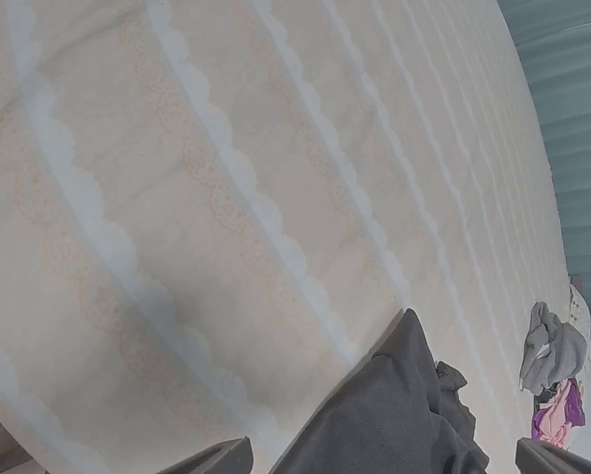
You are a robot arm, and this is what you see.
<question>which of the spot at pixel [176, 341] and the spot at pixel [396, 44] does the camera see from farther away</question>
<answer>the spot at pixel [396, 44]</answer>
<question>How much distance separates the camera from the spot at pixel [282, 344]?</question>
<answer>16.4 centimeters</answer>
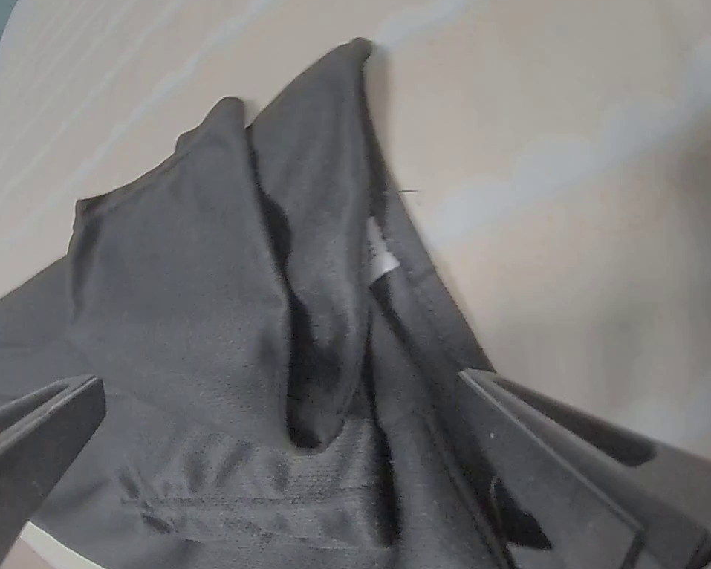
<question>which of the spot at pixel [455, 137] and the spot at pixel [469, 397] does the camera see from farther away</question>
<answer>the spot at pixel [455, 137]</answer>
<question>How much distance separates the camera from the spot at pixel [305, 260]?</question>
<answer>12.9 centimeters</answer>
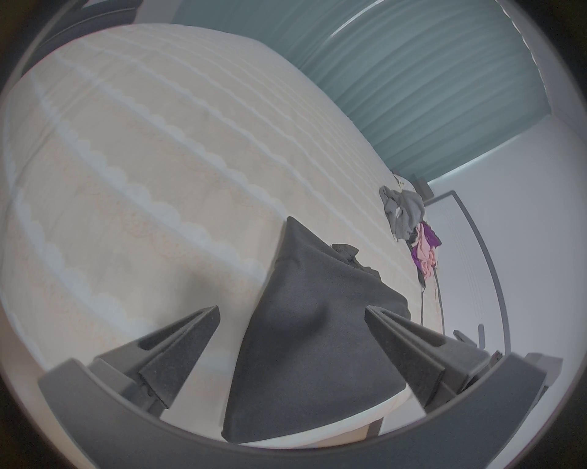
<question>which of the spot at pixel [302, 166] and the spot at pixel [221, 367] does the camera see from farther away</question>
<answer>the spot at pixel [302, 166]</answer>
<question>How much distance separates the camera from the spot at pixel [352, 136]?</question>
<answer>64.9 centimeters</answer>
